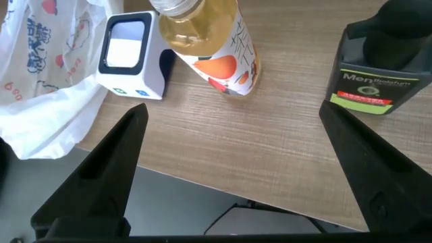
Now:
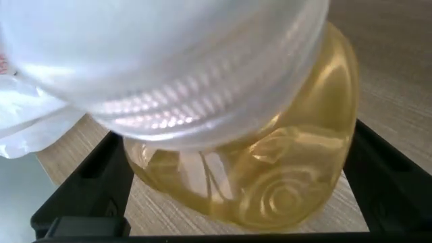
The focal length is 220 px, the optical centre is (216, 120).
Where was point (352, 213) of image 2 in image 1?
[272, 70]
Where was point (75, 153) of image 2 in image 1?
[107, 130]
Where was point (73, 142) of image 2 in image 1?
[101, 125]
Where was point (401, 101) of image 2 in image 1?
[276, 8]
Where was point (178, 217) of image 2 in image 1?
[189, 122]
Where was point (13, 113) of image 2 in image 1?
[55, 120]
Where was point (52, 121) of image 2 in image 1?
[82, 116]
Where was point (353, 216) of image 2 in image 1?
[273, 71]
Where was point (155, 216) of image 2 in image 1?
[176, 130]
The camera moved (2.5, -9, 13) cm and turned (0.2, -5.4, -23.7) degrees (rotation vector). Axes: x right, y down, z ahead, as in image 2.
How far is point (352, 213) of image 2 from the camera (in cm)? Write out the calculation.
Same point in image 1: (272, 70)
Lens distortion: small
With the camera's turn undone = (272, 70) rotated by (-0.2, 5.4, 23.7) degrees = (310, 101)
Disparity in y = 101 - 213 = -112 px
Pixels from centre = 101 - 120 = -19 px
Depth = (focal length · move down - pixels from centre · move ahead) / disparity = (220 · (-9) - (-19) · 13) / (-112) = (-1980 - (-247)) / (-112) = -1733 / (-112) = 15.5 cm
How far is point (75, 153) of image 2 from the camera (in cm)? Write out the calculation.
Same point in image 1: (107, 130)
Lens distortion: small
With the camera's turn undone = (107, 130) rotated by (-0.2, 5.4, 23.7) degrees = (136, 92)
Disparity in x = 136 - 75 = 61 px
Pixels from centre = 136 - 216 = -80 px
Depth = (focal length · move right - pixels from centre · move ahead) / disparity = (220 · 2.5 - (-80) · 13) / 61 = (550 - (-1040)) / 61 = 1590 / 61 = 26.1 cm
